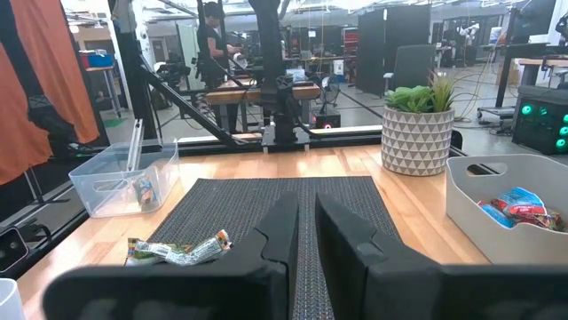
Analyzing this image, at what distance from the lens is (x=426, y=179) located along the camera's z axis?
55.0cm

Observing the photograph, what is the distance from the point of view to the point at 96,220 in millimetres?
484

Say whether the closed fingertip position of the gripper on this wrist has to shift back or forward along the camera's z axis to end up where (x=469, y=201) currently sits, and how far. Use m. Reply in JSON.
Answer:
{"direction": "forward", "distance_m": 0.255}

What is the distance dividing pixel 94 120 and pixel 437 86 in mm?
3479

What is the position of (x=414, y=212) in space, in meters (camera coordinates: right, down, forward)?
(0.205, 0.083, 0.445)

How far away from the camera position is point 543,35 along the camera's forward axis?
11.236 ft

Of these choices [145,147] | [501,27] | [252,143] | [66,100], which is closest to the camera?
[145,147]

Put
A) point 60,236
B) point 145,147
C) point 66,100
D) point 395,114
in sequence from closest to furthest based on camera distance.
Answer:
1. point 60,236
2. point 395,114
3. point 145,147
4. point 66,100

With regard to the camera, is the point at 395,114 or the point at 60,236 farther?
the point at 395,114

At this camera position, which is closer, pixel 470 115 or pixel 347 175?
pixel 347 175

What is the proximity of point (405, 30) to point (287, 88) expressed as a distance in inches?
159.56

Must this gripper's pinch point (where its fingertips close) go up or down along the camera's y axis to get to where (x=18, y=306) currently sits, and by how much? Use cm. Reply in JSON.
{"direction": "down", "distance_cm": 10.3}

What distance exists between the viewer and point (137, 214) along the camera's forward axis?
49.3cm

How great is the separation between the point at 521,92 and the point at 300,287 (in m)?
3.920

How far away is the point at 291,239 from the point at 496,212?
0.426 metres

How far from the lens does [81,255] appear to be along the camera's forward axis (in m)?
0.395

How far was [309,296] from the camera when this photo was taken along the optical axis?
30.6cm

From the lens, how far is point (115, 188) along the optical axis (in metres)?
0.477

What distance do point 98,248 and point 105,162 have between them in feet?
0.761

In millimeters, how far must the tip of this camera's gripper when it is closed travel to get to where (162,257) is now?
317

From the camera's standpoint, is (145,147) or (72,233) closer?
(72,233)

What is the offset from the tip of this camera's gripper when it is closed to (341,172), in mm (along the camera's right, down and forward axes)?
(114, 9, 501)

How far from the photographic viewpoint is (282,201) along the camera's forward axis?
0.092 m

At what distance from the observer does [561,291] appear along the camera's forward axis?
1.36 inches

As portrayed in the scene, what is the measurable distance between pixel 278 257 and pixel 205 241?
0.338 m

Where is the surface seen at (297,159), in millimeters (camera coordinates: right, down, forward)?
(38, 1, 696)

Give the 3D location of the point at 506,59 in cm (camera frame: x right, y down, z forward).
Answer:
(280.5, -124.7, 356.2)
